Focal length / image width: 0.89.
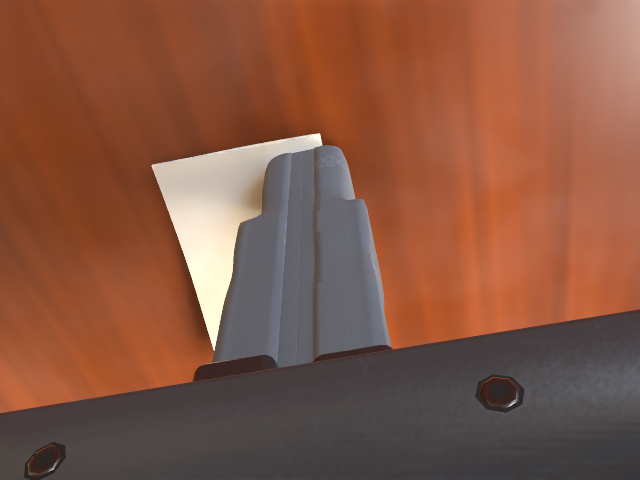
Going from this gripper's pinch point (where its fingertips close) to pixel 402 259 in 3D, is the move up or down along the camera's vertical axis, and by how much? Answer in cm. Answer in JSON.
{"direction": "down", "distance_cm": 2.1}

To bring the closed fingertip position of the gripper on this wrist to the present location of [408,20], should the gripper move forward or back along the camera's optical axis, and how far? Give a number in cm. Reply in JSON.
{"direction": "back", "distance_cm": 2.1}

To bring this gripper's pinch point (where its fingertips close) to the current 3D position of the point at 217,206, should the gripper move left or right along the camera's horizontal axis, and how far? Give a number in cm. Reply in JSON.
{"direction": "left", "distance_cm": 2.6}

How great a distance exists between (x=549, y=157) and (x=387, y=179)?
43 mm

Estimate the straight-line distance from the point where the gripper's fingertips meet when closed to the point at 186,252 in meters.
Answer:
0.042

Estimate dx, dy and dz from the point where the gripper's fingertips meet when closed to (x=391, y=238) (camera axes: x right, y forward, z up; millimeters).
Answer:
(23, 14, -15)

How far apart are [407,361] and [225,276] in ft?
0.355

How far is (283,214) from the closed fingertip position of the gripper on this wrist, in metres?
0.033

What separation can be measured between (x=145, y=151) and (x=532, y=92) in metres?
0.099

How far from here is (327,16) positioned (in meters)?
0.130

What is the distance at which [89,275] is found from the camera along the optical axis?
172mm

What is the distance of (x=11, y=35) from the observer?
5.20 inches

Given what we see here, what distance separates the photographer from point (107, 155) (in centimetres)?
15.0

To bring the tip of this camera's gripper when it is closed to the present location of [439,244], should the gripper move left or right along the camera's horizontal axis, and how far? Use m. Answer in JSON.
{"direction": "right", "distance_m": 0.037}

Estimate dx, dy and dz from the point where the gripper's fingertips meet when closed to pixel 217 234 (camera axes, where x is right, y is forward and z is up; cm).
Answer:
(-2.7, 0.8, -1.4)

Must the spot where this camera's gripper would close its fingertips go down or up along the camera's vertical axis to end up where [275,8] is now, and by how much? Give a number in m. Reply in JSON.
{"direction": "up", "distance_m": 0.037}

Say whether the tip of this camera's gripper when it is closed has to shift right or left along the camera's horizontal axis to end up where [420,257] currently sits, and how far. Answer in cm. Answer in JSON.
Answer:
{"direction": "right", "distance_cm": 3.2}

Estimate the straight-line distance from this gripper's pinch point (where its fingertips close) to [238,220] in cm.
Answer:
2.4

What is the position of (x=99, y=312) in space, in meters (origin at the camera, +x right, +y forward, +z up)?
(-0.070, 0.181, -0.023)

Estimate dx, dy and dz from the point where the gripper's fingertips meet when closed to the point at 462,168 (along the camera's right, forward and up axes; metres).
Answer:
(0.040, 0.001, 0.004)
